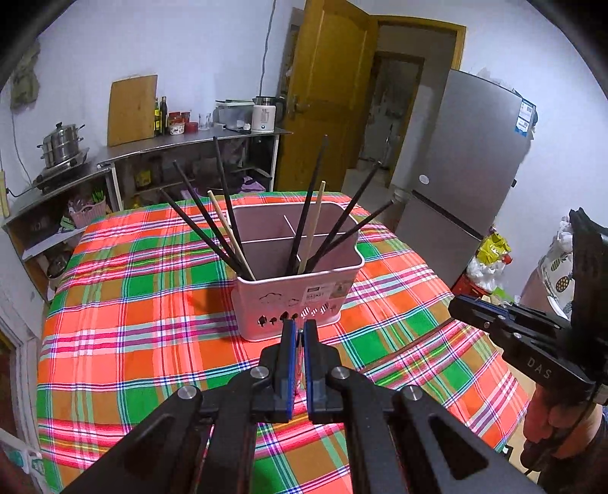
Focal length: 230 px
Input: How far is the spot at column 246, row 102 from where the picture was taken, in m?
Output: Approximately 1.222 m.
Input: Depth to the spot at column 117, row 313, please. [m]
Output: I'd estimate 0.260 m.
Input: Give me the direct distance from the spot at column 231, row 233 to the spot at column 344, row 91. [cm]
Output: My estimate is 193.4 cm.
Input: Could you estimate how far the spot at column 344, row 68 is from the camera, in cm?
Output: Its depth is about 133.4 cm.
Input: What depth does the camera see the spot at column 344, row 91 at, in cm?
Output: Roughly 149.9 cm from the viewpoint.
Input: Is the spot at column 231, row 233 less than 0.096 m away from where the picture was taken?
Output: no
